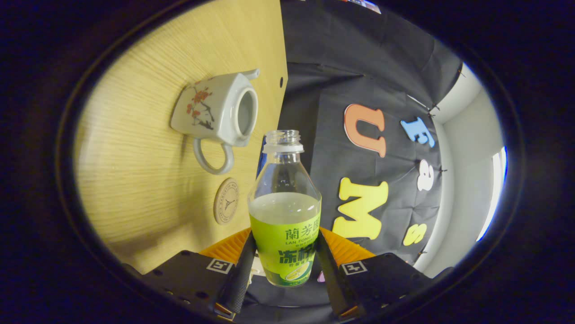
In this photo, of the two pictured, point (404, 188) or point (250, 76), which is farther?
point (404, 188)

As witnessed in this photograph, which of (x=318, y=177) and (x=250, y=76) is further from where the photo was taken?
(x=318, y=177)

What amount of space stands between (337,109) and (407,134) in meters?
0.610

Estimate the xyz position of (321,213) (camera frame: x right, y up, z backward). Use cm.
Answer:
(15.5, -25.9, -63.6)

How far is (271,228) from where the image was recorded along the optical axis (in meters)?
0.097

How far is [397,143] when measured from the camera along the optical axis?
0.753 m

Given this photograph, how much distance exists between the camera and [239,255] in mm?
82

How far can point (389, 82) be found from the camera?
0.741 metres

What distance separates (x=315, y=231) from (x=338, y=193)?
1.969 feet

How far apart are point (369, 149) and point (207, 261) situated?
2.794 feet

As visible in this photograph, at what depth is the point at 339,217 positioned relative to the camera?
63.6 centimetres

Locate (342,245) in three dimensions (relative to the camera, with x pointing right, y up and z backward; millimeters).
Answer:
(44, -75, -96)

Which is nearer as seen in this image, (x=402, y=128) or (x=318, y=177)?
(x=318, y=177)

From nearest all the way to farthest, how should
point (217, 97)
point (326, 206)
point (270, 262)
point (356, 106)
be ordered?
point (217, 97) < point (270, 262) < point (326, 206) < point (356, 106)

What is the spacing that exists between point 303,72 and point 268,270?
1.064 metres

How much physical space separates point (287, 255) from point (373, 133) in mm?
874

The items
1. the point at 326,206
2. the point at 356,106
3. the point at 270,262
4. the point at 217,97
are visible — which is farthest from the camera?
the point at 356,106

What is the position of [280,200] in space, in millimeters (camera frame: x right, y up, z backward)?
(-7, -29, -101)

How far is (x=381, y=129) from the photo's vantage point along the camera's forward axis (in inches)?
29.70

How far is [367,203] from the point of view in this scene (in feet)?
2.159

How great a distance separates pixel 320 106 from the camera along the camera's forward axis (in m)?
0.738

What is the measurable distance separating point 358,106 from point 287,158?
2.904 feet

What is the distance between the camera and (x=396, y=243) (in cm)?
61.9
